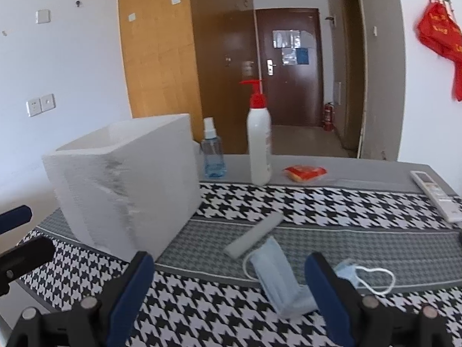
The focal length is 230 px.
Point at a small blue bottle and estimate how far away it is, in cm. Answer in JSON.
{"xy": [212, 143], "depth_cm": 47.0}
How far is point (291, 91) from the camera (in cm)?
346.6
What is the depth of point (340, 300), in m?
0.073
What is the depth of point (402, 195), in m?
0.366
